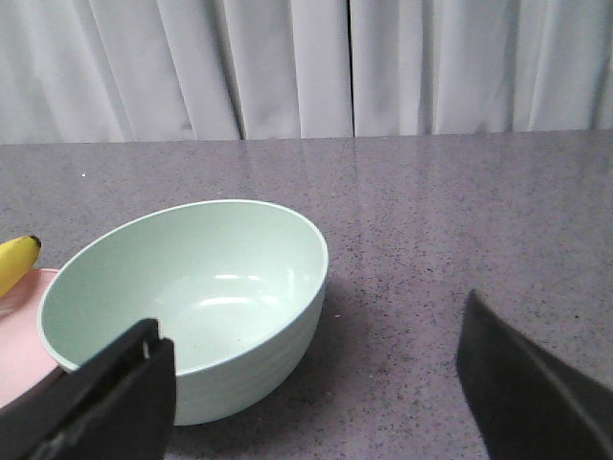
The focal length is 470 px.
**Are my fingertips within 800 millimetres of the bowl near column 228, row 272?**
Yep.

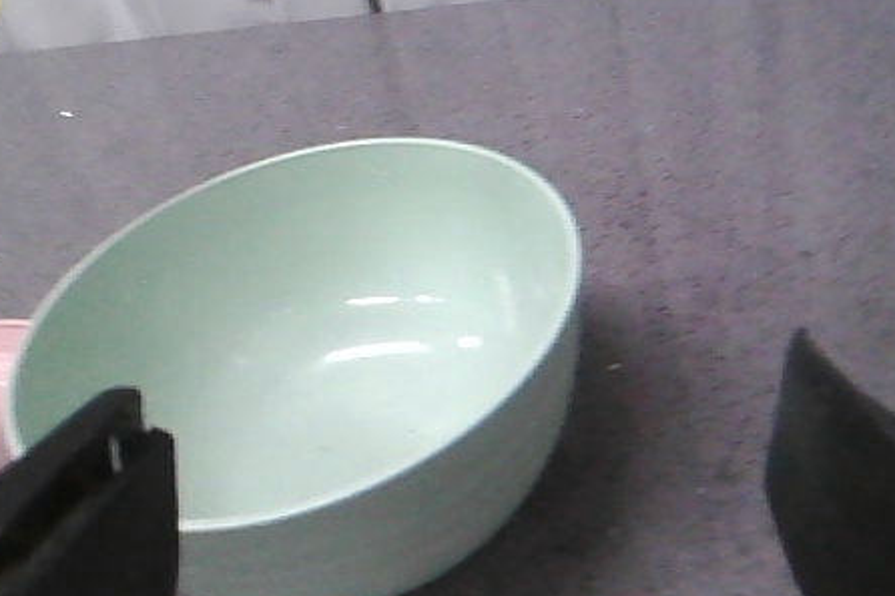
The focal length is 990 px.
**Are my fingertips within 200 millimetres of the bowl near column 342, row 322?**
Nope.

